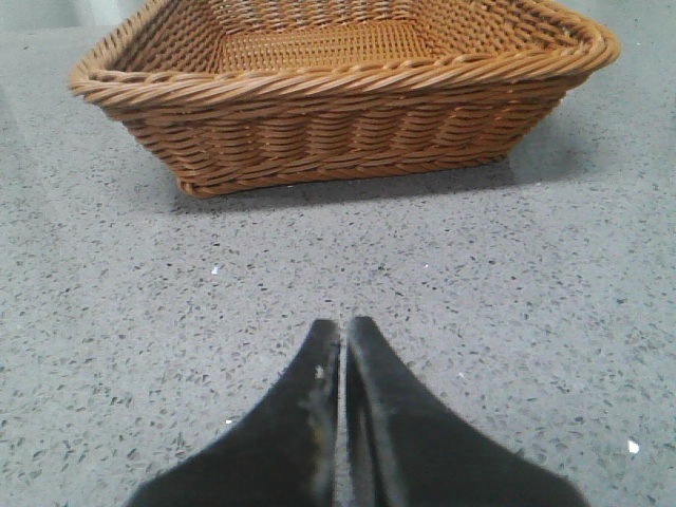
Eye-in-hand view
how far away is the brown basket at x=349, y=117 from the camera in this shot
~22.3 cm.
how far away is point x=450, y=78 from the camera in this shot
~20.8 cm.
how far away is point x=137, y=487 from the camera in this shot
~14.2 cm.
